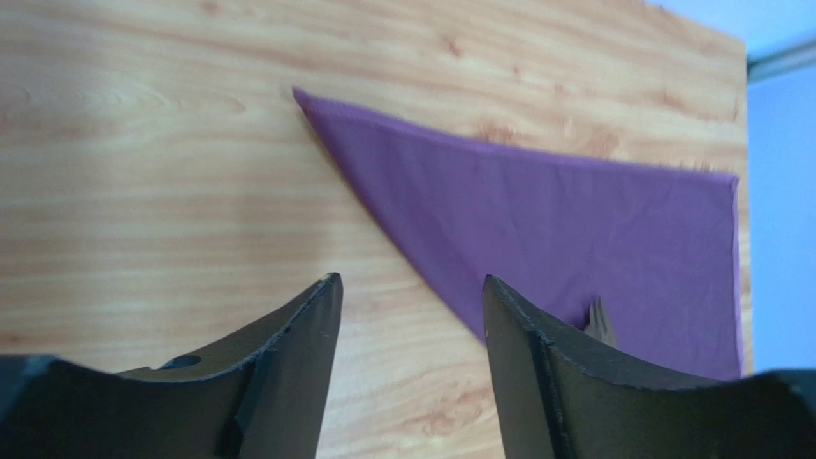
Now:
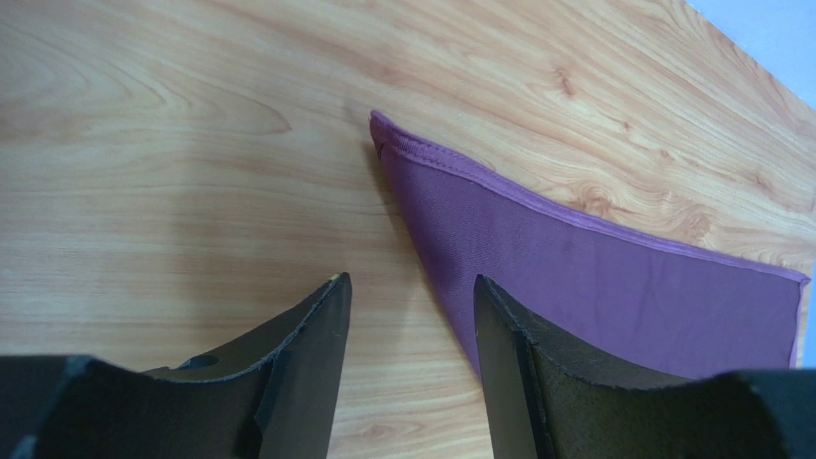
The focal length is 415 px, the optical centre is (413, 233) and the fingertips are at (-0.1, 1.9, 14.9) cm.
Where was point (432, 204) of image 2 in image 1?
[354, 148]
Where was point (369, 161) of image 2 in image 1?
[305, 124]
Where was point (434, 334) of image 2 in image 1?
[393, 264]
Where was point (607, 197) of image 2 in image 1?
[508, 128]
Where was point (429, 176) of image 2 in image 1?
[349, 129]
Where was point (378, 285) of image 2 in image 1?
[334, 224]
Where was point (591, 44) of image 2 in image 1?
[471, 13]
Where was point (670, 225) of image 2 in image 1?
[576, 144]
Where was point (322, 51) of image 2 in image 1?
[257, 55]
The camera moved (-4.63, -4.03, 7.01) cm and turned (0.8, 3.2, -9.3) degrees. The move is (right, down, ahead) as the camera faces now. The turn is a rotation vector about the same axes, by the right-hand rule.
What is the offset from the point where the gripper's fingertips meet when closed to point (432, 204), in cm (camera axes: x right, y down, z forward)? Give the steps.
In image 1: (354, 148)
Lens distortion: small
Without the rotation = (354, 148) rotated by (-0.8, -3.2, 9.3) degrees = (345, 143)
Parallax in x = 345 − 432 = -87 px
Pixels from centre = 345 − 413 = -68 px
Depth = (focal length × move right − pixels from centre × move ahead) / parallax = (415 × (-4.63) − (-68) × 7.01) / (-87) = (-1921.45 − (-476.68)) / (-87) = -1444.77 / (-87) = 16.6 cm
Right of the camera = (x − centre x) × depth / focal length = (432 − 413) × 16.6 / 415 = 0.8 cm
Down from the camera = (y − centre y) × depth / focal length = (204 − 233) × 16.6 / 415 = -1.2 cm
From the fingertips = (right, down, depth) − fingertips = (0.8, -1.2, 16.6) − (-0.1, 1.9, 14.9) = (0.9, -3.1, 1.7) cm
Is that point where the fingertips would close? no
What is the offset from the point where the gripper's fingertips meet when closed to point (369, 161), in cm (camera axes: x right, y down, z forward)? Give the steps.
In image 1: (305, 124)
Lens distortion: small
Without the rotation = (305, 124) rotated by (-0.8, -3.2, 9.3) degrees = (299, 111)
Parallax in x = 299 − 369 = -70 px
Pixels from centre = 299 − 413 = -114 px
Depth = (focal length × move right − pixels from centre × move ahead) / parallax = (415 × (-4.63) − (-114) × 7.01) / (-70) = (-1921.45 − (-799.14)) / (-70) = -1122.31 / (-70) = 16.0 cm
Right of the camera = (x − centre x) × depth / focal length = (369 − 413) × 16.0 / 415 = -1.7 cm
Down from the camera = (y − centre y) × depth / focal length = (161 − 233) × 16.0 / 415 = -2.8 cm
From the fingertips = (right, down, depth) − fingertips = (-1.7, -2.8, 16.0) − (-0.1, 1.9, 14.9) = (-1.6, -4.7, 1.1) cm
Is that point where the fingertips would close? no
